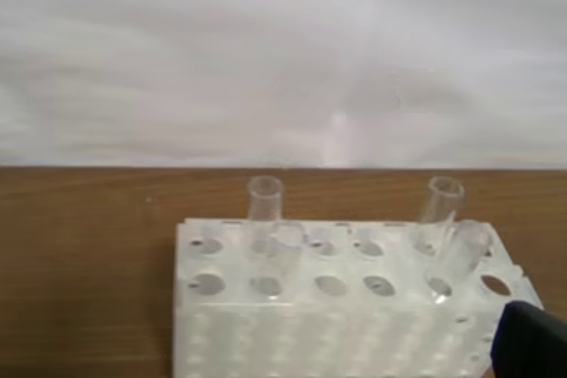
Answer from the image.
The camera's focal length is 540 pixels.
The white rack at pixel 340,327 sits 0.204 metres from the gripper's fingertips.
